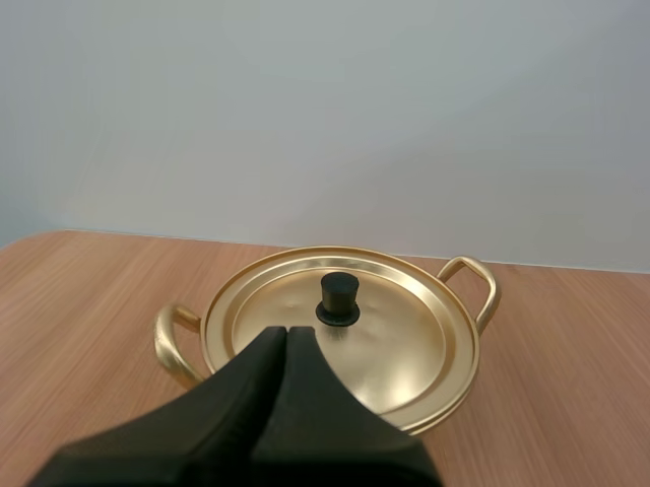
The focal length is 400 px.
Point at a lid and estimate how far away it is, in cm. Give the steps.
Location: (398, 337)
Edges: (222, 289), (476, 367)
Size in the image = √((476 − 222)² + (367 − 289)²) = 266 px
Physical size ≈ 15.6 cm
Depth = focal length × physical size / size in the image = 400 × 15.6 / 266 = 23.5 cm
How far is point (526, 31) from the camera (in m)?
0.326
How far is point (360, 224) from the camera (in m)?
0.429
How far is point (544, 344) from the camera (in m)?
0.333
